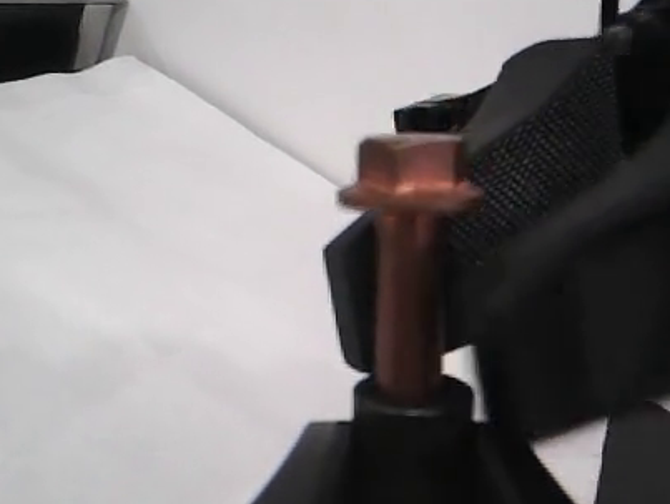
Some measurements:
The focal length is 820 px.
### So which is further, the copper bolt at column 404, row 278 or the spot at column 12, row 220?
the spot at column 12, row 220

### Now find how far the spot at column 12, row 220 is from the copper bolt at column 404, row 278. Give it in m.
0.507 m

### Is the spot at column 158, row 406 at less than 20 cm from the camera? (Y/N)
N

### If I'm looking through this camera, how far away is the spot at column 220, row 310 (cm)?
56.7 cm

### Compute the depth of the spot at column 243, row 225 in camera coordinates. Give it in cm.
67.1 cm

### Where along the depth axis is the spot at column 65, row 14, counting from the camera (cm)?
77.8 cm

